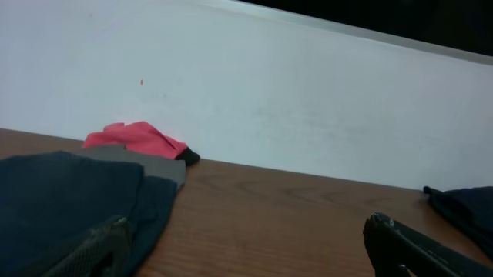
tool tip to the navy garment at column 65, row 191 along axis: 22.8 cm
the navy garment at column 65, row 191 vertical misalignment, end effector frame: down by 16.2 cm
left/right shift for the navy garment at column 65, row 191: left by 27.5 cm
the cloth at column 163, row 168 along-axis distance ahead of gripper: 36.0 cm
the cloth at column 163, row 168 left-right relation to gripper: left
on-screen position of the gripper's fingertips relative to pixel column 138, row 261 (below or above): above
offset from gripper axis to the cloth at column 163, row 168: left by 17.4 cm; down by 20.5 cm
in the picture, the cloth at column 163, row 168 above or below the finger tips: above
